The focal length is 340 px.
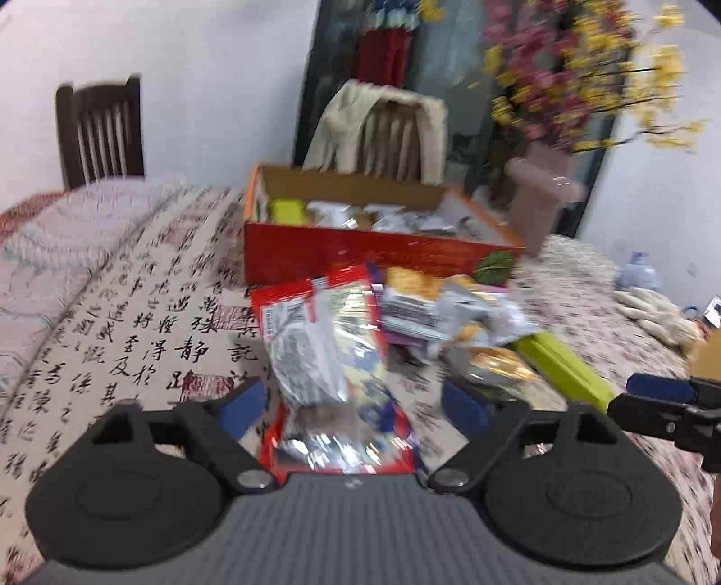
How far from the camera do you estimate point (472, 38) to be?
171.0 cm

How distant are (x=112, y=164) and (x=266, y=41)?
3.553ft

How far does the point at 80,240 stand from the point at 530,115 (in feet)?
2.23

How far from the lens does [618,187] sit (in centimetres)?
195.8

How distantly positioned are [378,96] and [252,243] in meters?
1.02

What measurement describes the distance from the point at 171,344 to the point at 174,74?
1.57 m

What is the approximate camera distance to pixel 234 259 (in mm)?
354

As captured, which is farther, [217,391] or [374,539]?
[217,391]

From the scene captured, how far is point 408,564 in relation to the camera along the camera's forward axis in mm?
38

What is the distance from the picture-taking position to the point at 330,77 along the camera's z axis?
1496mm

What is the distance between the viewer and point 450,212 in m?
0.52

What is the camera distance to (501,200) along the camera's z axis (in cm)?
344.4

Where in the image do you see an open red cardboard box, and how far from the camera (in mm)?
(338,252), 319 mm

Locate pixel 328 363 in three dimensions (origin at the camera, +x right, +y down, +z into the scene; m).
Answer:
(-0.016, 0.040, 0.203)

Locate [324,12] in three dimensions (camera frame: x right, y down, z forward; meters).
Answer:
(-0.155, -1.489, 1.272)

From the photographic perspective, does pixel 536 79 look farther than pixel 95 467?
Yes

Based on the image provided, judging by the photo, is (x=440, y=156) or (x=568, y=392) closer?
(x=568, y=392)

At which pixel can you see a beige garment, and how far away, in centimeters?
[347, 123], 104.2 centimeters

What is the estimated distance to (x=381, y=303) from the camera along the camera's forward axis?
25.2 centimetres

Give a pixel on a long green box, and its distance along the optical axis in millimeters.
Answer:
(563,365), 273 millimeters
